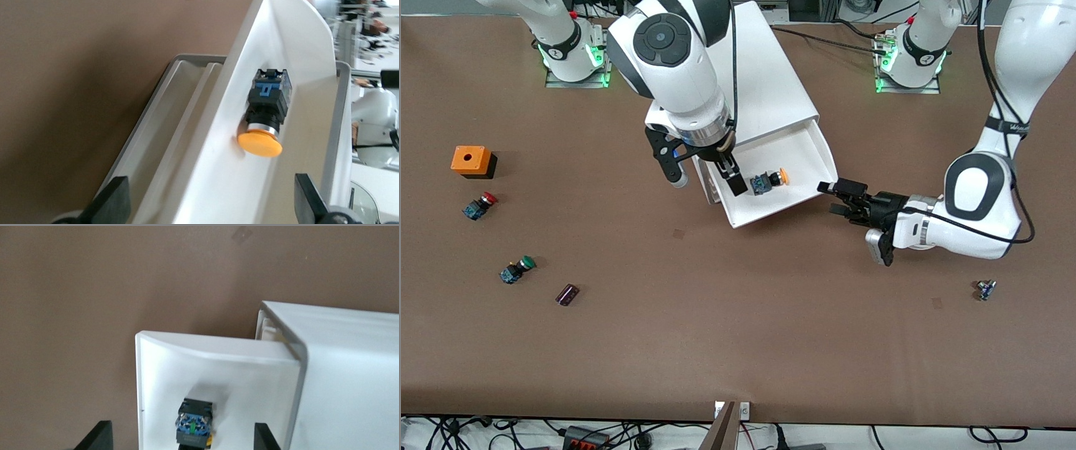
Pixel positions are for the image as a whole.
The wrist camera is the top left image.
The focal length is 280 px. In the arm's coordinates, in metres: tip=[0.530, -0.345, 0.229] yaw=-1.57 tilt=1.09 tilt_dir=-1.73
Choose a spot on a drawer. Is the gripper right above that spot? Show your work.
Drawer: at (286, 22)
Where the gripper would land: (8, 116)
Gap right in the image ≈ 0.193 m
Gap up in the image ≈ 0.083 m
Image right, in the arm's axes = (cos(yaw), sin(yaw)) = (cos(-1.57), sin(-1.57)) = (0.001, -1.000)
Image up, in the arm's axes = (-sin(yaw), cos(yaw)) = (1.000, 0.001)
Move = gap right × image right + gap up × image up = 0.193 × (0.001, -1.000) + 0.083 × (1.000, 0.001) = (0.083, -0.193) m
New position = tip + move = (0.530, -0.345) + (0.083, -0.193) = (0.613, -0.538) m
Length of the move = √(0.083² + (-0.193)²) = 0.210 m
Lined up (within 0.02 m)? 0.210 ≥ 0.02, so no
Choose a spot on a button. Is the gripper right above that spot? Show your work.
Button: at (266, 110)
Where the gripper would land: (8, 116)
Gap right in the image ≈ 0.109 m
Gap up in the image ≈ 0.005 m
Image right, in the arm's axes = (cos(yaw), sin(yaw)) = (cos(-1.57), sin(-1.57)) = (0.001, -1.000)
Image up, in the arm's axes = (-sin(yaw), cos(yaw)) = (1.000, 0.001)
Move = gap right × image right + gap up × image up = 0.109 × (0.001, -1.000) + 0.005 × (1.000, 0.001) = (0.005, -0.109) m
New position = tip + move = (0.530, -0.345) + (0.005, -0.109) = (0.535, -0.454) m
Length of the move = √(0.005² + (-0.109)²) = 0.109 m
Lined up (within 0.02 m)? 0.109 ≥ 0.02, so no
